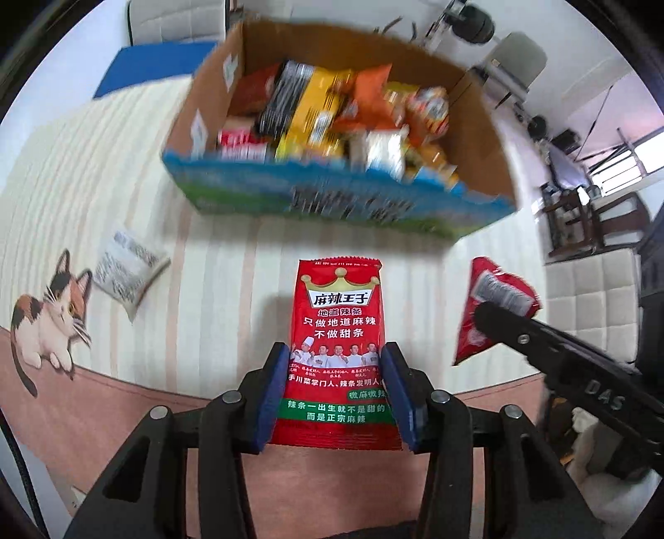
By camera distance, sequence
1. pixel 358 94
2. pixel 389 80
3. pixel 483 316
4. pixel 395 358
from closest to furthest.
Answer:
pixel 395 358 < pixel 483 316 < pixel 358 94 < pixel 389 80

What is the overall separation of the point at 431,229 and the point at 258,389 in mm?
287

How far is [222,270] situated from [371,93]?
0.879 feet

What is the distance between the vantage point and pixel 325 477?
0.901 feet

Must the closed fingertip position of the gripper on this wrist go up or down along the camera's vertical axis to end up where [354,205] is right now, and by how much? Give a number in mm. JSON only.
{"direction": "up", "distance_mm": 115}

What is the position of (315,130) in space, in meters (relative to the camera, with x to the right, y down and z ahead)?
(-0.021, -0.185, 0.270)

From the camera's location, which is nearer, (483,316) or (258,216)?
(483,316)

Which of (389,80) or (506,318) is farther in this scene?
(389,80)

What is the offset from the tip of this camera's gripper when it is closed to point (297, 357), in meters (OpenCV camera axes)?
(-0.017, 0.001, -0.012)

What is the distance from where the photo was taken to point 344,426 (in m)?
0.101

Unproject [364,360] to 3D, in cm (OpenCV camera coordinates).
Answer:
(1.5, 3.7, 11.5)

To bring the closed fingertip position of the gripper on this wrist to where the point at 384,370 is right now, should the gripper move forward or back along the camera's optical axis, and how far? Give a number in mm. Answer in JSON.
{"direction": "back", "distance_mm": 26}

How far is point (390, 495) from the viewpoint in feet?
0.950

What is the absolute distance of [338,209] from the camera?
0.271 metres

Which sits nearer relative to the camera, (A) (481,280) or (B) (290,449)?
(A) (481,280)

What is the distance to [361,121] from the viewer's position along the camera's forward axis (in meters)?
0.264

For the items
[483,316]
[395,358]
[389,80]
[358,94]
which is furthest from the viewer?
[389,80]

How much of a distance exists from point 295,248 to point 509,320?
22.2 cm

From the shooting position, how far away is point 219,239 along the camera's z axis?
0.264m

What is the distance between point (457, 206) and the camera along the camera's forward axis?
0.239 metres

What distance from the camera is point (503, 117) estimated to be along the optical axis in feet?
5.016

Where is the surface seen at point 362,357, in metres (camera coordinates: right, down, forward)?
(0.014, 0.035, 0.116)

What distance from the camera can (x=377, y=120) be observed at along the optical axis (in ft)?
0.852

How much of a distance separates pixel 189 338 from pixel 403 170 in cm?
31.2

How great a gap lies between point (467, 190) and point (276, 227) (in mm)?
256

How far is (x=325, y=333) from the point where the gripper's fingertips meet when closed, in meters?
0.012

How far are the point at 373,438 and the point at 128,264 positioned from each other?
12.31 inches
